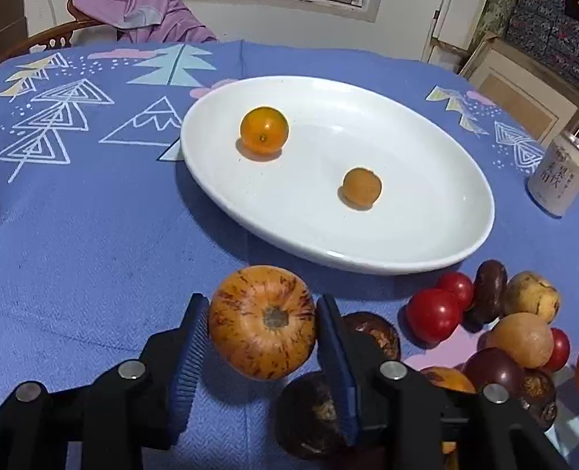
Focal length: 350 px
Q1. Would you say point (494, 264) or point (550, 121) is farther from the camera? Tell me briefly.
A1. It would be point (550, 121).

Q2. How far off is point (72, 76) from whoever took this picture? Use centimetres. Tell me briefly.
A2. I'd say 34.0 cm.

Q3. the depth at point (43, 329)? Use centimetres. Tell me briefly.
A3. About 14.8 cm.

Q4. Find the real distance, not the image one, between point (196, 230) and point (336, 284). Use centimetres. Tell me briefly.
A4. approx 9.5 cm

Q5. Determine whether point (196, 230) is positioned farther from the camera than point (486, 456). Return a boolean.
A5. True

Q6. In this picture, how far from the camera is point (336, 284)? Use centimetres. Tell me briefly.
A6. About 21.2 cm from the camera.

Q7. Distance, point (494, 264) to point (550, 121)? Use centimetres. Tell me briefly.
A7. 119.3 cm

